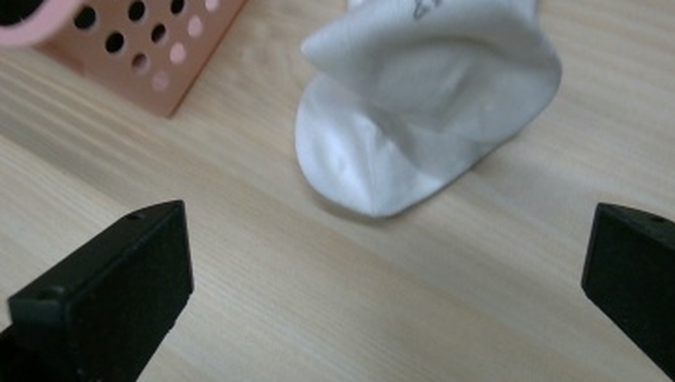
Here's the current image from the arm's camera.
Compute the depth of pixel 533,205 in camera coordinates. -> ~168 millimeters
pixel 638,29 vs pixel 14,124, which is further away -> pixel 14,124
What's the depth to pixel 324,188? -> ~180 millimeters
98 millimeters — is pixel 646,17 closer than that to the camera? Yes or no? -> no
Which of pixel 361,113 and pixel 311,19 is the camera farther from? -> pixel 311,19
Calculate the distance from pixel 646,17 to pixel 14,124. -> ~320 millimeters
